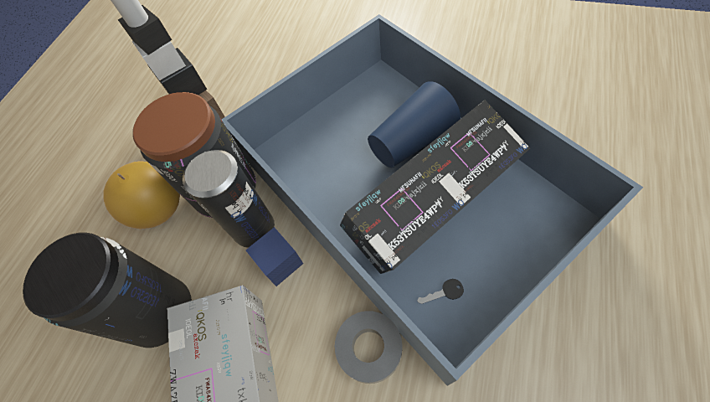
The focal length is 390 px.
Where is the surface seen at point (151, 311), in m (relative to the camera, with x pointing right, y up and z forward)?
(-0.193, -0.104, 0.374)

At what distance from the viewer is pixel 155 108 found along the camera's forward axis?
407mm

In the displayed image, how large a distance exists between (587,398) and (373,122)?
0.391 metres

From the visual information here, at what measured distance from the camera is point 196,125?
390 millimetres

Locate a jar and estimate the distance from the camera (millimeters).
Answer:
[102,291], 317 millimeters

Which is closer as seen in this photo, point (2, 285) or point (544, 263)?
point (544, 263)

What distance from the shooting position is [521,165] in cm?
48.8

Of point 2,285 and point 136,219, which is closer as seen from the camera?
point 136,219

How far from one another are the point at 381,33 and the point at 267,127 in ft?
0.681

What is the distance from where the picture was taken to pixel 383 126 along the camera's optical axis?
467 millimetres

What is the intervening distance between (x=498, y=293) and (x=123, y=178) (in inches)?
17.06

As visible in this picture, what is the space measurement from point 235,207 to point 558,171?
1.173 feet

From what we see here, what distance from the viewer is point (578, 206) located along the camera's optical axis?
455 mm

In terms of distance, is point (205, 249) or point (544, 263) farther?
point (205, 249)

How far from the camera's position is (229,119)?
0.478 metres

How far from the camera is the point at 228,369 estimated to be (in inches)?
13.87

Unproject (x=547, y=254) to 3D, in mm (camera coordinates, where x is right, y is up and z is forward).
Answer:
(211, -58, 432)

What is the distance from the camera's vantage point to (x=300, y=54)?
626mm

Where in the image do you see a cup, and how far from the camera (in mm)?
[414, 124], 460 mm
